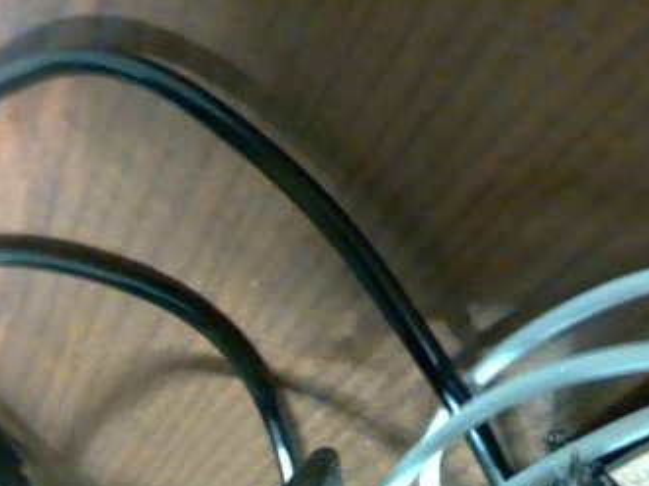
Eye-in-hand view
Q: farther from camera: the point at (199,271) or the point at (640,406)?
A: the point at (199,271)
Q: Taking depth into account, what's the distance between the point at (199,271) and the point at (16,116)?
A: 4.3cm
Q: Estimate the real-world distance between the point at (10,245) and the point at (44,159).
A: 2.9cm
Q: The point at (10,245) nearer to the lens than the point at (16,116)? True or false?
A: false
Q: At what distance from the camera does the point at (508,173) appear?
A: 7.9cm
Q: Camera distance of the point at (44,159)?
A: 12.7cm
